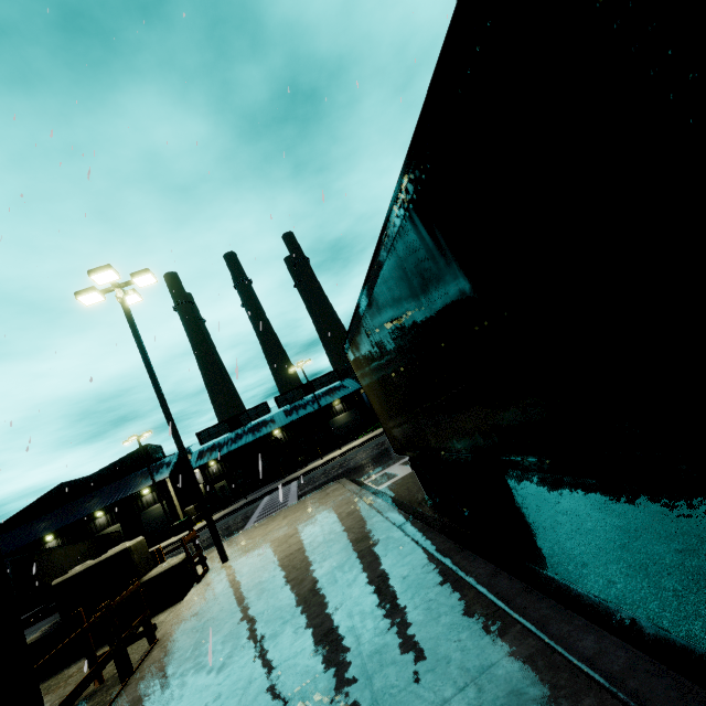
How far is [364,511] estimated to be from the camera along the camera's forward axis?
27.8 ft

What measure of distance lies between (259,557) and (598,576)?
26.7ft

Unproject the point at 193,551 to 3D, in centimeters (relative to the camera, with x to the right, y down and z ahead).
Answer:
(-847, 1053, 1877)

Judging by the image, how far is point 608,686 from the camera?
2.04 meters

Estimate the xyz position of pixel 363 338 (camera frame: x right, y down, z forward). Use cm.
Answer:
(20, -28, 659)

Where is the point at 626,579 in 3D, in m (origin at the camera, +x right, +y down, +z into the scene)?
(2.40, 2.00, 3.11)

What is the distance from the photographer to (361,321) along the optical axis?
626 cm

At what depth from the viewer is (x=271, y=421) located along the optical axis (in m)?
47.4

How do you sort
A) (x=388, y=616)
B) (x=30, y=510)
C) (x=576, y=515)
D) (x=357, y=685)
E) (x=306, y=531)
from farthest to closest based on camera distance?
(x=30, y=510)
(x=306, y=531)
(x=576, y=515)
(x=388, y=616)
(x=357, y=685)

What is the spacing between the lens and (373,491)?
11.1m

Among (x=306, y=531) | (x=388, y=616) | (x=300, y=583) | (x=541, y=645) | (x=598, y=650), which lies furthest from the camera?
(x=306, y=531)

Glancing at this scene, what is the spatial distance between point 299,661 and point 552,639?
272 centimetres

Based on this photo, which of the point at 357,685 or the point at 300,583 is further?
the point at 300,583

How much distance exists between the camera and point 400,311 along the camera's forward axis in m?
4.43

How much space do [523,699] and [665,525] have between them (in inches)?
96.2

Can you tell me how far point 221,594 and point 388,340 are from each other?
6.84 meters

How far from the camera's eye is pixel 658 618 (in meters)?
2.62

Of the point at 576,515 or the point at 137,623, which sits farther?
the point at 137,623

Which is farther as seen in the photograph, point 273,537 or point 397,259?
point 273,537

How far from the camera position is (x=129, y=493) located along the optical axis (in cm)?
3500

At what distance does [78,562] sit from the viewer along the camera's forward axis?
30922 mm

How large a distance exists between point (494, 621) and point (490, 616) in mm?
90

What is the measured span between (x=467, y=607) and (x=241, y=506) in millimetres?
29455
